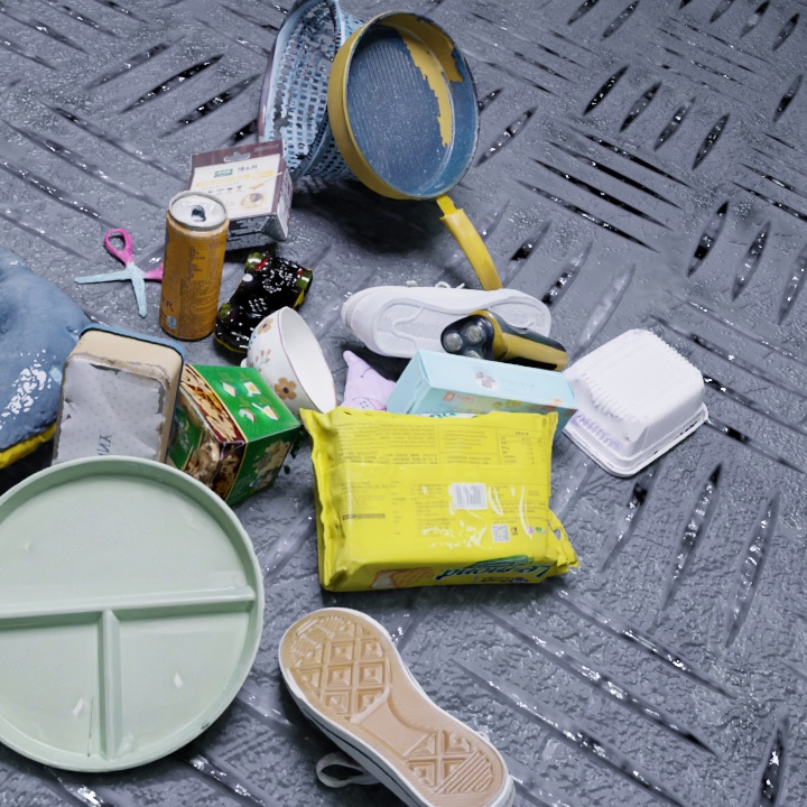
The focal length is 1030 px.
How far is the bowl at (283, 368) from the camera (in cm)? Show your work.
Edge pixels: (256, 326), (337, 405)
Actual size ≈ 10.7 cm
Size in the image = √((337 - 256)² + (405 - 326)²) = 113 px
Distance = focal length × actual size / size in the image = 1030 × 10.7 / 113 = 97.5 cm
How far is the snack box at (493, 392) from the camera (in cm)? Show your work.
Edge pixels: (397, 380), (576, 403)
Actual size ≈ 17.4 cm
Size in the image = √((576 - 397)² + (403 - 380)²) = 180 px
Distance = focal length × actual size / size in the image = 1030 × 17.4 / 180 = 99.6 cm
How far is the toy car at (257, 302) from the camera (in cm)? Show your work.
Edge pixels: (286, 258), (234, 352)
Actual size ≈ 11.1 cm
Size in the image = √((286 - 234)² + (352 - 258)²) = 107 px
Distance = focal length × actual size / size in the image = 1030 × 11.1 / 107 = 106.9 cm
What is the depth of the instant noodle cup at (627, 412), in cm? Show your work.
Edge pixels: (572, 441), (687, 359)
Actual size ≈ 14.9 cm
Size in the image = √((687 - 572)² + (441 - 359)²) = 141 px
Distance = focal length × actual size / size in the image = 1030 × 14.9 / 141 = 108.8 cm
